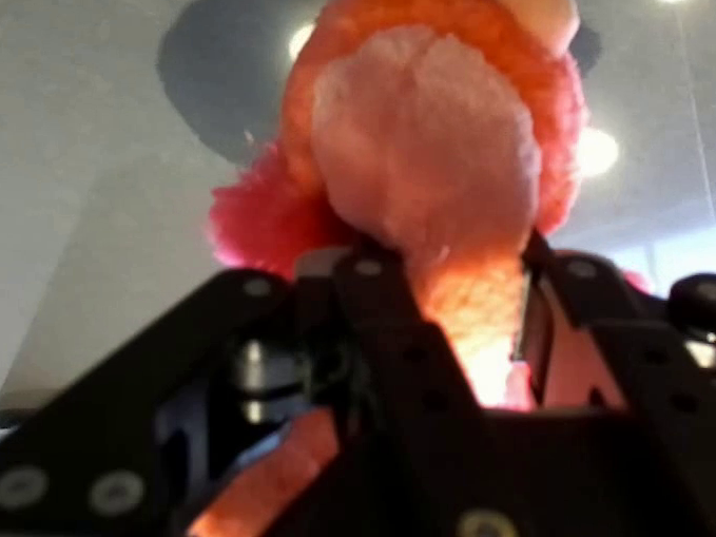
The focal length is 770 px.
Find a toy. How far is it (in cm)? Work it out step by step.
Pixel: (418, 158)
Edges: (308, 42), (583, 108)
Size in the image = √((583 − 308)² + (108 − 42)²) = 283 px
Physical size ≈ 5.7 cm
Distance = focal length × physical size / size in the image = 770 × 5.7 / 283 = 15.5 cm
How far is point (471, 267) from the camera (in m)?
0.141
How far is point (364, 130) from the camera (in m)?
0.148
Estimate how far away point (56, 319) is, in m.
0.389
